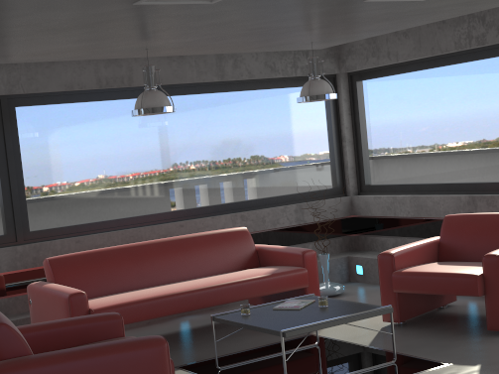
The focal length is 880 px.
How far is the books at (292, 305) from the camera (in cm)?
702.7
